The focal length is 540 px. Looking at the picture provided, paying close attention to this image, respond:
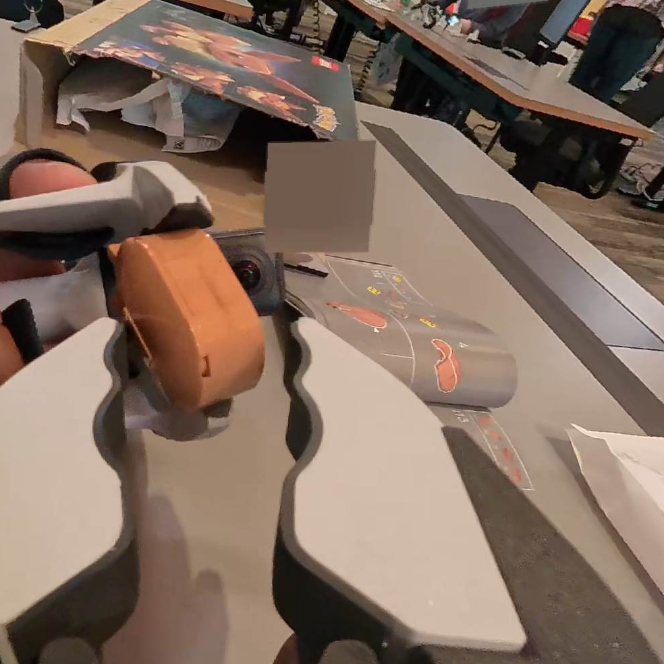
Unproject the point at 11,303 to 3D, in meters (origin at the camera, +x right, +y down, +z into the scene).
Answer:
(-0.114, -0.011, 0.172)

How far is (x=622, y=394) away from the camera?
0.46m

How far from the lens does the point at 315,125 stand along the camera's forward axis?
442 mm

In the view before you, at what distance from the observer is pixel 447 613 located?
0.07 meters

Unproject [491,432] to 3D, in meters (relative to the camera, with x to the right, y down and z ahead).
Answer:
(0.085, 0.060, 0.344)

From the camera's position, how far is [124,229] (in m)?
0.16

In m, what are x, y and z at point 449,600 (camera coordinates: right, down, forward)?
(0.013, 0.033, 0.069)

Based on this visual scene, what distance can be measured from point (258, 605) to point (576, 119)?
2.62m

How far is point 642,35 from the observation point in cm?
324.7

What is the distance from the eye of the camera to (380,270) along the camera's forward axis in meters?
0.46

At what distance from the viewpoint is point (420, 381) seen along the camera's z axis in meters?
0.32

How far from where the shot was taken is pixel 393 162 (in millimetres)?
697

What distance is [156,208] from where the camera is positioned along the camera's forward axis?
135 mm

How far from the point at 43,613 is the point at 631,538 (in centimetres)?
32.9
